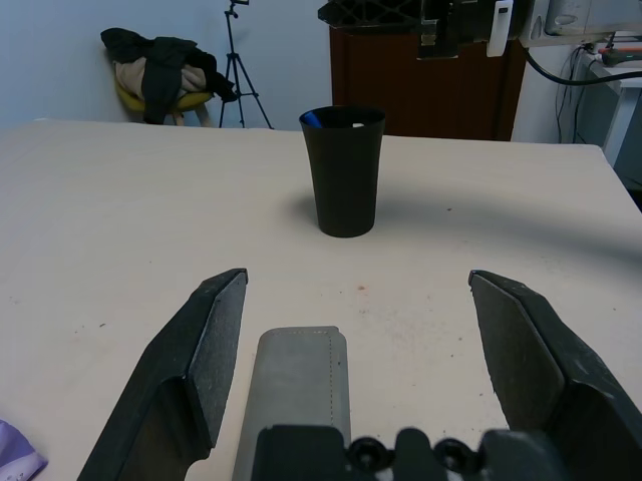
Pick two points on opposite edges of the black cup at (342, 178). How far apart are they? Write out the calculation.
Actual span ≈ 13.2 cm
Endpoints: (342, 106), (342, 236)
Apparent span = 236 - 106 = 130 px
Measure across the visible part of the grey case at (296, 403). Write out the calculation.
Actual span ≈ 5.7 cm
Endpoints: (247, 403), (348, 403)
Apparent span = 348 - 247 = 101 px
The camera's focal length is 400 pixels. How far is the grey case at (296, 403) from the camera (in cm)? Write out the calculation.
Distance from the camera = focal length × actual span / apparent span = 400 × 5.7 / 101 = 22.6 cm
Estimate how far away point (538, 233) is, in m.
0.383
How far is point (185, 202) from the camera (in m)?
0.501
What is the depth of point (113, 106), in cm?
161.7
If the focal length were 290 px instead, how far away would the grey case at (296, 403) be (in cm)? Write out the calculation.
Distance from the camera = focal length × actual span / apparent span = 290 × 5.7 / 101 = 16.4 cm
